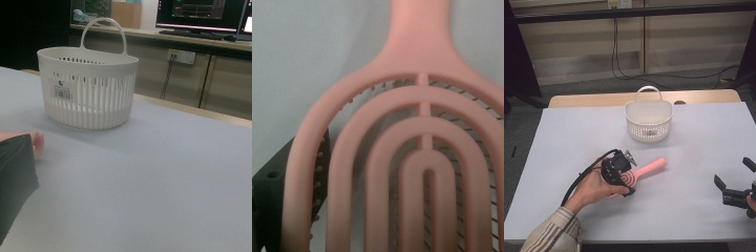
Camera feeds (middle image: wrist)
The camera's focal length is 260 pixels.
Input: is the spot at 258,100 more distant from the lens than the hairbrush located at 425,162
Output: Yes
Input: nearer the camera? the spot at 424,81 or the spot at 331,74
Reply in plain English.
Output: the spot at 424,81
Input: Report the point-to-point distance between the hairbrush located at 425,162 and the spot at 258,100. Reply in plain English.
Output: Somewhere around 80 millimetres.
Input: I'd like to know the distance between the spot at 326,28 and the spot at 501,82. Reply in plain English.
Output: Estimated: 77 millimetres.
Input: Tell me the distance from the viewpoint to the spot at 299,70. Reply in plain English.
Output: Depth: 112 millimetres.
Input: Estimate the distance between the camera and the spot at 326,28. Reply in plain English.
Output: Close to 113 millimetres.
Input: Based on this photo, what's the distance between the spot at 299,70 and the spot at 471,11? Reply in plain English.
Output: Approximately 78 millimetres.
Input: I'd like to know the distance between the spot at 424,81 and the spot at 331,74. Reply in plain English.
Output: Roughly 52 millimetres in a straight line.
